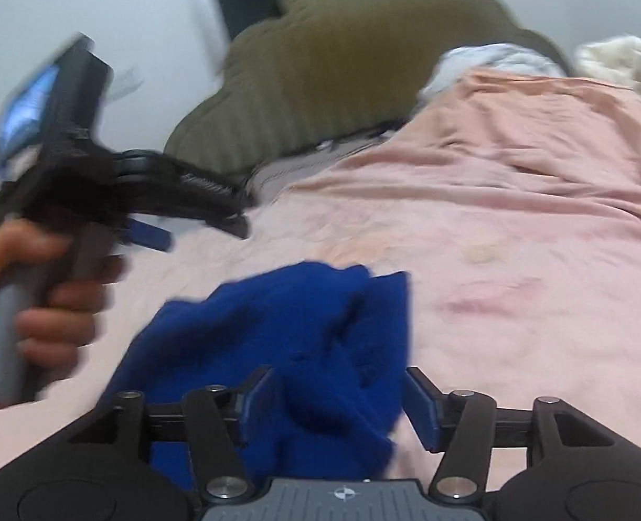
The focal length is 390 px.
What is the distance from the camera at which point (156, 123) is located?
1359 mm

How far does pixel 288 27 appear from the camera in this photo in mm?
1303

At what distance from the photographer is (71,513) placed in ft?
0.136

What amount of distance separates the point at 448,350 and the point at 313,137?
1.356 metres

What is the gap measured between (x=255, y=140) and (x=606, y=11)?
1.863 metres

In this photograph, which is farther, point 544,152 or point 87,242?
point 544,152

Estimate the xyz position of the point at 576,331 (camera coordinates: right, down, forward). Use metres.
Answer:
(0.156, 0.042, 0.199)

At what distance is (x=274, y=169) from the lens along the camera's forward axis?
1292mm

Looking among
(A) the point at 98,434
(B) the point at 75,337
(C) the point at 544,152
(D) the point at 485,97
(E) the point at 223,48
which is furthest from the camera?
(E) the point at 223,48

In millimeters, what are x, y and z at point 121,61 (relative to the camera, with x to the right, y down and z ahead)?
(-788, -786, 1252)

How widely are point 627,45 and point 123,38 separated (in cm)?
161.0

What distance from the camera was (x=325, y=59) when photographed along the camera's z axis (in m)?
1.375

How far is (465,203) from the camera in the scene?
417mm

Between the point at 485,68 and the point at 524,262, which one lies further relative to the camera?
the point at 485,68

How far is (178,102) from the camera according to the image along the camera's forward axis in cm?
135.4

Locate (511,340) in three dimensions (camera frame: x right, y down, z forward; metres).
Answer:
(0.117, 0.049, 0.216)

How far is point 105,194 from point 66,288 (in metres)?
0.053

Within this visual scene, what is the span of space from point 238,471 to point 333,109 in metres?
1.529

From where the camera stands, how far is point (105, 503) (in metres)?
0.046

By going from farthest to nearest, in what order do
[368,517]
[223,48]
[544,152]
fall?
1. [223,48]
2. [544,152]
3. [368,517]

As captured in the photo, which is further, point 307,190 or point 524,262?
point 307,190

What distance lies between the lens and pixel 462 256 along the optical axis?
321mm

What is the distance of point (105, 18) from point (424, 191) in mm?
1516
